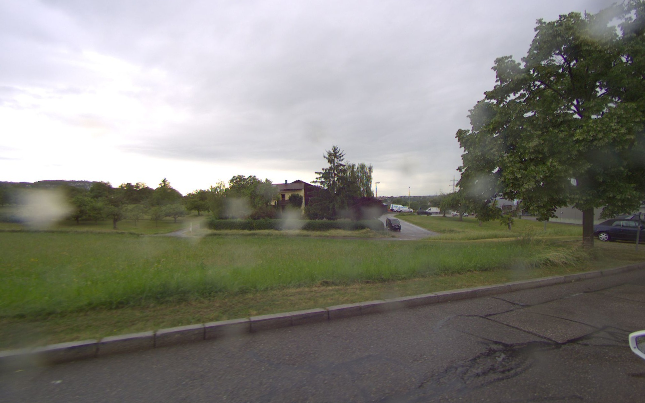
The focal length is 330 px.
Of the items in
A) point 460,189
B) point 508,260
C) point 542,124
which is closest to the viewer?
point 508,260

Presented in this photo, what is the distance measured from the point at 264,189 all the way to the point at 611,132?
5398 cm

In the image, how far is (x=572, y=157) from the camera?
11.0m

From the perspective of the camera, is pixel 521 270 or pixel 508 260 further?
pixel 508 260

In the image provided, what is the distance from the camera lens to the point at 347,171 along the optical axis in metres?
63.5

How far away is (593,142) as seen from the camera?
1037cm

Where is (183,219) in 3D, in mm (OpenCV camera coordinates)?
(-33638, 3449, 78721)

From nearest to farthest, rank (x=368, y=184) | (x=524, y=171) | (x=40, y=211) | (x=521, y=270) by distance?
(x=521, y=270) < (x=524, y=171) < (x=368, y=184) < (x=40, y=211)

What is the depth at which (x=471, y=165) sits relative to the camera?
551 inches

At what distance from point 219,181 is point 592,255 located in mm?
57191

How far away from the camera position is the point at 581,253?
980 centimetres

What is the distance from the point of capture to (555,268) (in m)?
7.97

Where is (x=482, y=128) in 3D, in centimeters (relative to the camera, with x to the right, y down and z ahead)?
(660, -304, 1389)

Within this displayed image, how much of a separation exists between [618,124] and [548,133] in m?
1.87

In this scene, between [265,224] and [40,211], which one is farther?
[40,211]

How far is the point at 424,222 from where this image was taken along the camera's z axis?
2562 inches

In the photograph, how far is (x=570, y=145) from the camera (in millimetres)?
10861

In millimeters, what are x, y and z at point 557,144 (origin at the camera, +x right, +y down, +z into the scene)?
(7914, -1961, 11272)

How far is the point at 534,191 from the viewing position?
36.5ft

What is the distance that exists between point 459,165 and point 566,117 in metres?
4.47

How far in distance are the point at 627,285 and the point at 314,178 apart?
53.9 metres

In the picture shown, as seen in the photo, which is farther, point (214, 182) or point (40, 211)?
point (40, 211)

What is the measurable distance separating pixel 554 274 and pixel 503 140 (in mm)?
7938
